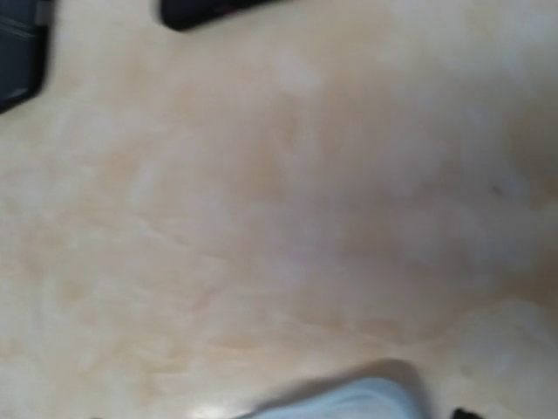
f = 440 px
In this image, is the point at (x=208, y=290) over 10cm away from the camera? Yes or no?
yes

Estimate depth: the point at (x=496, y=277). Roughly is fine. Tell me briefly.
Approximately 12cm.

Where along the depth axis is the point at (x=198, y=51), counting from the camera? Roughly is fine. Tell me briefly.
Approximately 19cm.

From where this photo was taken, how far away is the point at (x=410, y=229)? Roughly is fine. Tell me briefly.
Around 14cm.

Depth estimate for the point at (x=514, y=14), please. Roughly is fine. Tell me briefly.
12cm or so.

